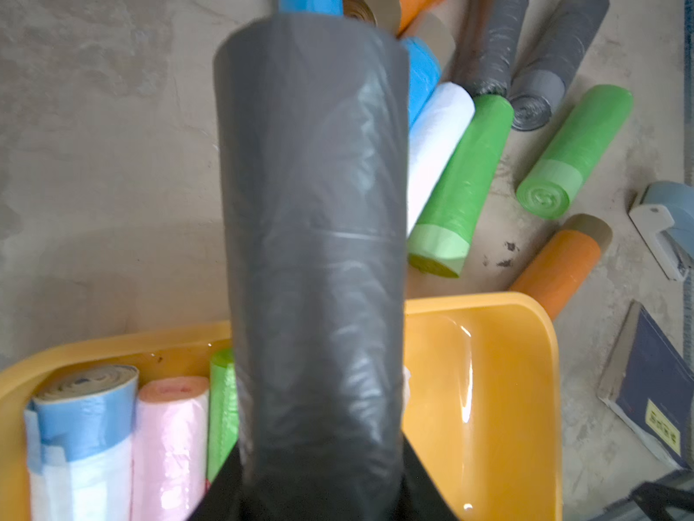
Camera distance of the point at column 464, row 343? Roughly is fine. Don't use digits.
Twenty-nine centimetres.

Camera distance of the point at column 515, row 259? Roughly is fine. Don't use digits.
Thirty-two centimetres.

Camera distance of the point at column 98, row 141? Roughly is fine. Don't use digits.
Seventeen centimetres.

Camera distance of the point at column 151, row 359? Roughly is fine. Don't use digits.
Eighteen centimetres.

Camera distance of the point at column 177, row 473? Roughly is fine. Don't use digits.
Sixteen centimetres.

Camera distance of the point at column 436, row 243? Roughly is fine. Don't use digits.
Twenty-four centimetres.

